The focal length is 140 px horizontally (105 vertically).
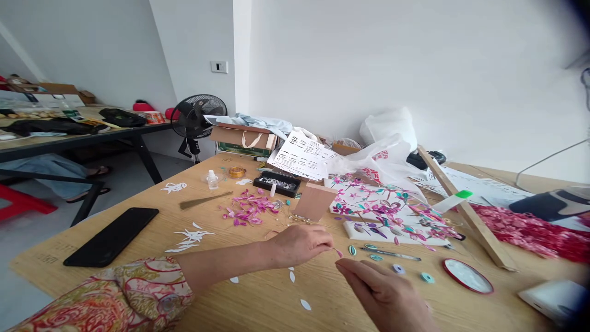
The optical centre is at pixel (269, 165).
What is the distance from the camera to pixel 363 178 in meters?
0.65

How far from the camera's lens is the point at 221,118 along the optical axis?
1.994ft

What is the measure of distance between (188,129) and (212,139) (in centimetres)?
50.4

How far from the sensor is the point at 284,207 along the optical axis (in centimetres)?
45.0

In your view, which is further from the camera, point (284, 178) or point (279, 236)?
point (284, 178)

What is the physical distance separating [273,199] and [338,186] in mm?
264

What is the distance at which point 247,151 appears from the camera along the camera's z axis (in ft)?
2.51

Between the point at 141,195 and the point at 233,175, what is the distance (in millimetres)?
297

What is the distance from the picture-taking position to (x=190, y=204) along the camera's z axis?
1.440ft

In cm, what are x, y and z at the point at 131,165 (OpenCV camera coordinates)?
(-152.5, 0.2, 160.0)

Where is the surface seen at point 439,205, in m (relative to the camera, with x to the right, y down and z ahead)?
(0.578, 0.182, 0.490)

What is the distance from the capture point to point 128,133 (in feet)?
3.31

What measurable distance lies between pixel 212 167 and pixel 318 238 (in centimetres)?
54.8

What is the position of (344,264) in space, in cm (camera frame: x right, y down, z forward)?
(10.4, 18.2, 20.0)

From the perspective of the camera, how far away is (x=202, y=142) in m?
1.19

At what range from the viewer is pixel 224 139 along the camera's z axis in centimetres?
72.5

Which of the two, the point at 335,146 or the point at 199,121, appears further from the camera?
the point at 199,121

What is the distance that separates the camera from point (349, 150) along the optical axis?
30.10 inches

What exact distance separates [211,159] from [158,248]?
0.49m

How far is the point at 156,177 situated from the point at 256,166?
3.660ft

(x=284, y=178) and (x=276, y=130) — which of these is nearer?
(x=284, y=178)

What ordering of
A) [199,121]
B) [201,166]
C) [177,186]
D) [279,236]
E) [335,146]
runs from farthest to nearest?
[199,121] → [335,146] → [201,166] → [177,186] → [279,236]

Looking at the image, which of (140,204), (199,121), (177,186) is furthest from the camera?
(199,121)
